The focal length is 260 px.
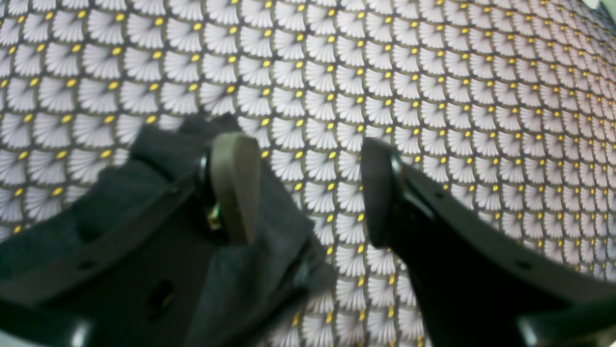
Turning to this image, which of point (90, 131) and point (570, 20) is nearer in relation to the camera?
point (90, 131)

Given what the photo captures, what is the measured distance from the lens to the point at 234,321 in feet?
0.624

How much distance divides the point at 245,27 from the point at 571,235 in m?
0.382

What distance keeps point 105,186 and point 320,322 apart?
0.185 metres

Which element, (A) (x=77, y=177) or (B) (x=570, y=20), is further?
(B) (x=570, y=20)

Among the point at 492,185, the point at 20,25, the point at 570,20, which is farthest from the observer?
the point at 570,20

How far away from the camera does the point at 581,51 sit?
298mm

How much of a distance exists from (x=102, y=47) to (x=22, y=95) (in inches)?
2.45

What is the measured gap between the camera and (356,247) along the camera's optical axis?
0.728 ft

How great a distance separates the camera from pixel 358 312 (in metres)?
0.218

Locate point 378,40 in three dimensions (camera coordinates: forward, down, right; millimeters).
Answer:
(241, -122, 64)

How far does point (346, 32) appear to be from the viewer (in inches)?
9.24

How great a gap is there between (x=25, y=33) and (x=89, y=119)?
0.250 ft

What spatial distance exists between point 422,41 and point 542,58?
0.489ft

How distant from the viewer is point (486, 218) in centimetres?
25.0

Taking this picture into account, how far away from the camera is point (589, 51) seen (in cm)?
30.1

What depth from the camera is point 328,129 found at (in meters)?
0.224

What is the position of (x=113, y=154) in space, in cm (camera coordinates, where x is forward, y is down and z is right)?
(19.0, -1.4, -14.1)

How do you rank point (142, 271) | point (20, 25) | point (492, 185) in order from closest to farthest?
point (142, 271), point (20, 25), point (492, 185)

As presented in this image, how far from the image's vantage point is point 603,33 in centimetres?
31.1

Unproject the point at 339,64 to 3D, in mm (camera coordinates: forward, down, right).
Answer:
(231, -96, 27)

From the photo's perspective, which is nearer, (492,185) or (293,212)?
(293,212)

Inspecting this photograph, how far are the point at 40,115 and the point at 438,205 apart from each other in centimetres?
25.5
